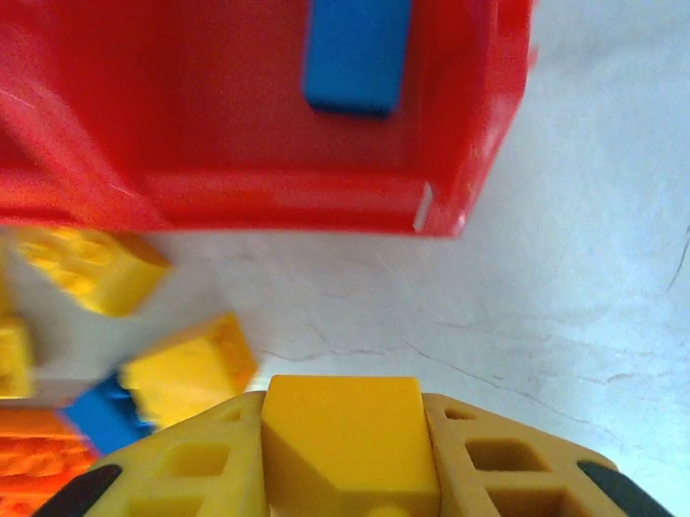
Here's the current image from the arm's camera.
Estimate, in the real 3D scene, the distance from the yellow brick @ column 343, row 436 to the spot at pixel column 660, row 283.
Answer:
17.8 cm.
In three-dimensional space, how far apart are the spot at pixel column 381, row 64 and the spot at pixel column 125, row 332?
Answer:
16.2 cm.
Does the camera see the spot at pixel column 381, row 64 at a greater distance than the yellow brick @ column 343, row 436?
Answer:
Yes.
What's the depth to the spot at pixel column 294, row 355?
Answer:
19.5 cm.
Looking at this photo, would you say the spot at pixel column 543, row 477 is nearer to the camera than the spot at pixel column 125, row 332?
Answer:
Yes.
